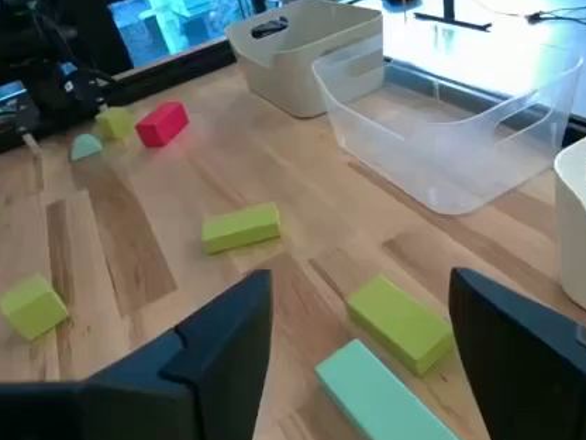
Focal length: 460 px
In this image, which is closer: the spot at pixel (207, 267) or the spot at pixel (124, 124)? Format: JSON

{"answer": "spot at pixel (207, 267)"}

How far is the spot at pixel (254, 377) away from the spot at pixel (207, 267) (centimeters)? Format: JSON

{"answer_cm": 27.4}

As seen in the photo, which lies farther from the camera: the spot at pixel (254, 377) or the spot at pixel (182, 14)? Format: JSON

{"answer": "spot at pixel (182, 14)"}

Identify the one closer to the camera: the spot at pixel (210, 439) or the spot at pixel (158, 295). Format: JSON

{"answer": "spot at pixel (210, 439)"}

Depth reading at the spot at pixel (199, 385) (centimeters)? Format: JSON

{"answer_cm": 6.2}

